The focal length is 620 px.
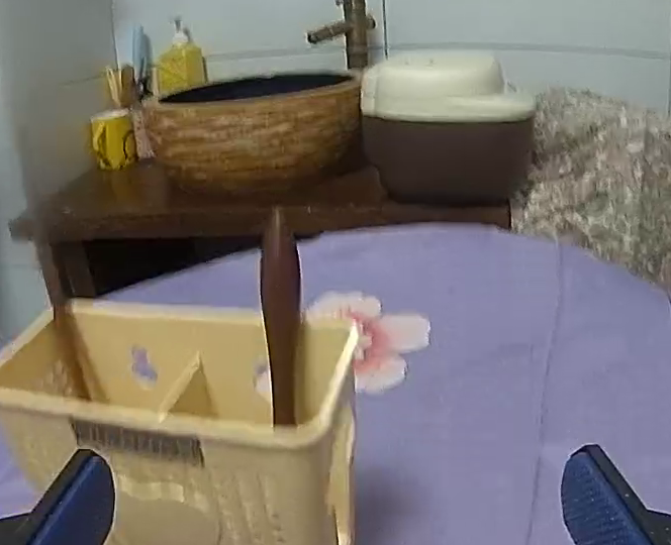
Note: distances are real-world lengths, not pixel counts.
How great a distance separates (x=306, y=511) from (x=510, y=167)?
0.671 meters

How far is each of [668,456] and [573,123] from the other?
24.82 inches

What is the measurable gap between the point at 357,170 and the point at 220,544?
814mm

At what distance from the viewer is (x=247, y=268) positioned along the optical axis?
0.633 m

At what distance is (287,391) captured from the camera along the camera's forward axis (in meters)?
0.240

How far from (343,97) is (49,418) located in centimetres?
75.9

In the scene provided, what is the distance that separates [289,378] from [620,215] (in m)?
0.652

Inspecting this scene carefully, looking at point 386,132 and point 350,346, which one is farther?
point 386,132

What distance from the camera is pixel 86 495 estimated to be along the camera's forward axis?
9.5cm

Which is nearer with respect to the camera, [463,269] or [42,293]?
[463,269]

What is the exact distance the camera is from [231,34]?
1210 millimetres

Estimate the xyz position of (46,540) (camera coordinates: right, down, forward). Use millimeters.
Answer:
(-43, 40, 80)

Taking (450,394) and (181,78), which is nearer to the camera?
(450,394)

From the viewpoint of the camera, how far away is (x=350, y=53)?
1115 mm

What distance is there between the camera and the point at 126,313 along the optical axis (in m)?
0.263

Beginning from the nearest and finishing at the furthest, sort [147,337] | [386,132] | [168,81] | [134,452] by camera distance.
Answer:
[134,452]
[147,337]
[386,132]
[168,81]

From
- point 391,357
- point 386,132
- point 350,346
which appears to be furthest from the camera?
point 386,132

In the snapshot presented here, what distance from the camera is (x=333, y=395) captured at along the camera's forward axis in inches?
7.79

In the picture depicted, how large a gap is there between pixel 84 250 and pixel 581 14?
40.24 inches

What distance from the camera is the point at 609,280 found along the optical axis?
553mm

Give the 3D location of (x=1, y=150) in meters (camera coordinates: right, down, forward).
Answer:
(-0.576, -0.212, 0.951)

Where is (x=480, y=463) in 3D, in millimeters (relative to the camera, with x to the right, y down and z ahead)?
(90, 119, 367)

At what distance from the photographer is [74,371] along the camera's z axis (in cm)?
26.7
